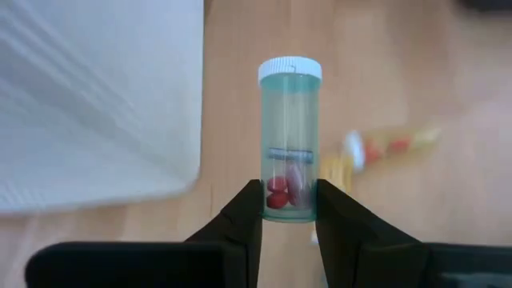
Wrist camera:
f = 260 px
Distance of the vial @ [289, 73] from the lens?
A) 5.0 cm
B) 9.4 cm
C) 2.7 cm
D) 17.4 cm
B
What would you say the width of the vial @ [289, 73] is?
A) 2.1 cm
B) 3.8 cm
A
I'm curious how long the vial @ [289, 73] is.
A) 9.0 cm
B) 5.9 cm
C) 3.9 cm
B
